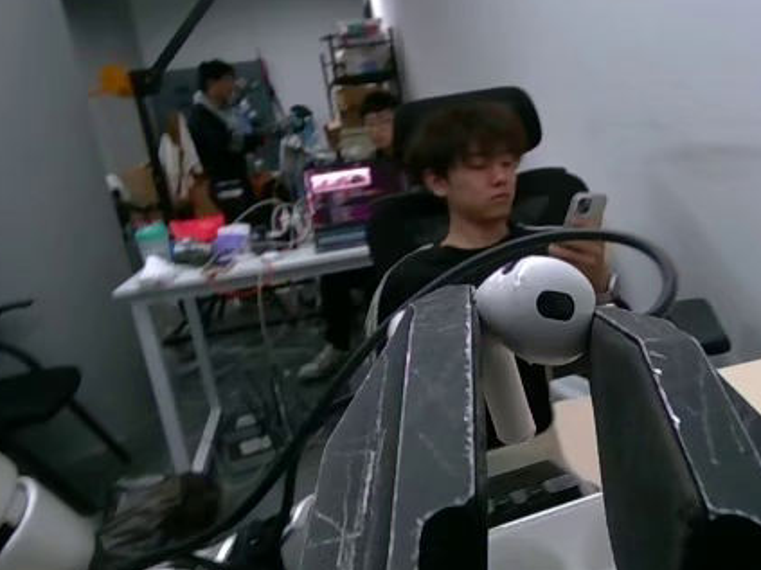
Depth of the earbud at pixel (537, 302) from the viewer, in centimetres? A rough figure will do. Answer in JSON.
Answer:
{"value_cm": 10}
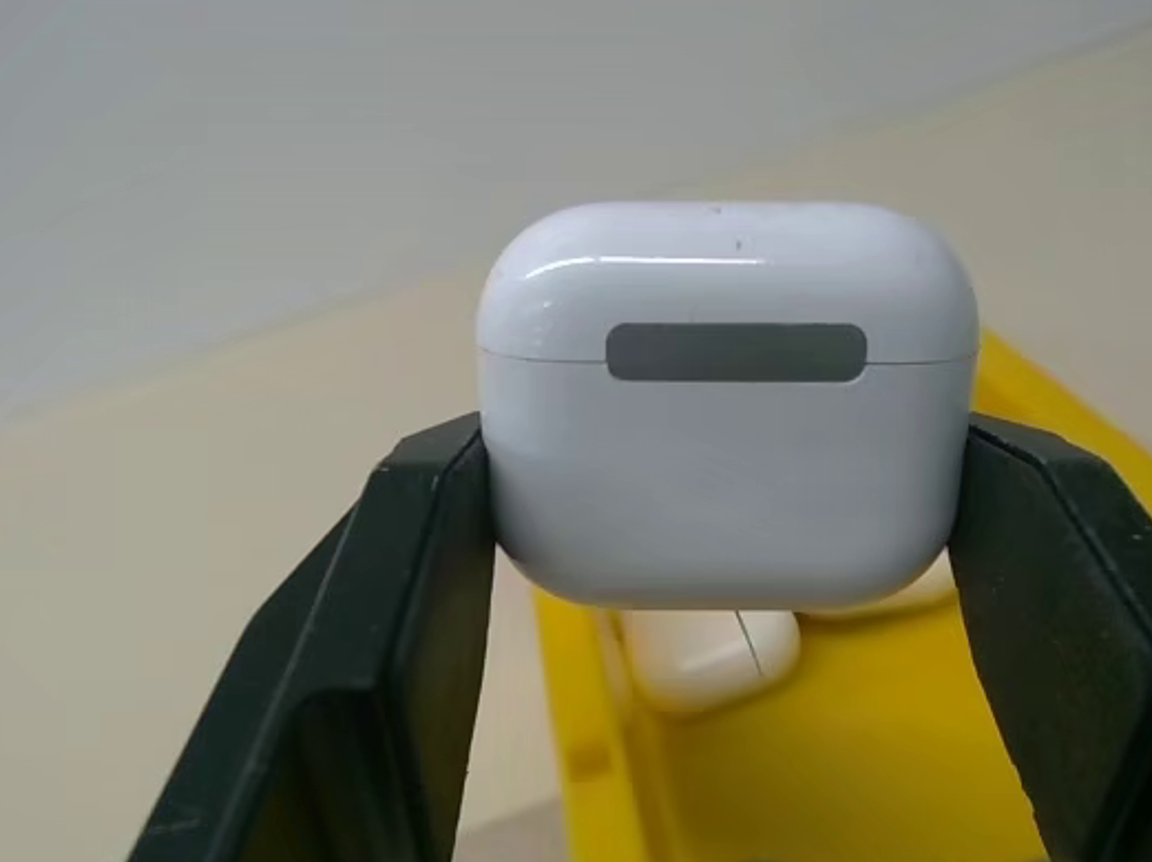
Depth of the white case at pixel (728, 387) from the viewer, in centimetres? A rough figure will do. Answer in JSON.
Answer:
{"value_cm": 8}
